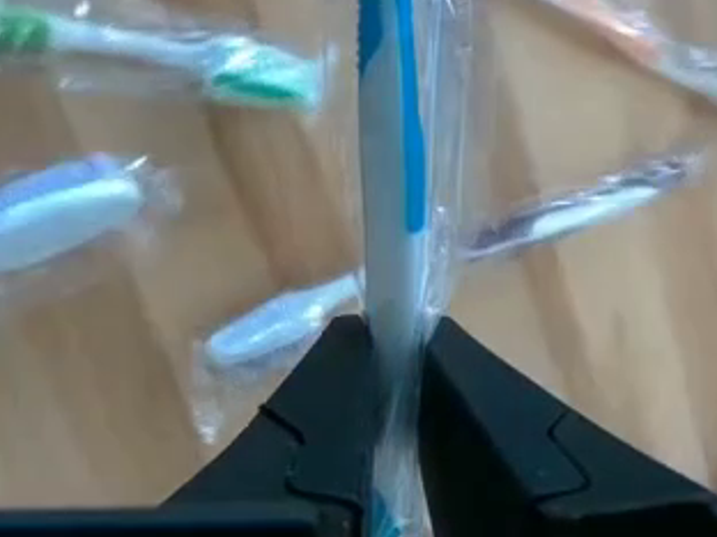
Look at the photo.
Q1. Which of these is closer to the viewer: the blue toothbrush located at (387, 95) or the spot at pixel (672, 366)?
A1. the blue toothbrush located at (387, 95)

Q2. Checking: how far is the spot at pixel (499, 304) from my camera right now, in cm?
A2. approx. 23.6 centimeters

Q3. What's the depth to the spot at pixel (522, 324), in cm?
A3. approx. 24.1 centimeters

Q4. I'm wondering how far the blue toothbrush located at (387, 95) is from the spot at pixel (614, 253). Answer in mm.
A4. approx. 194 millimeters

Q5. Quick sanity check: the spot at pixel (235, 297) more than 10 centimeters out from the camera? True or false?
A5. true

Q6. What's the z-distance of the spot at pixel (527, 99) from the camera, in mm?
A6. approx. 237 millimeters

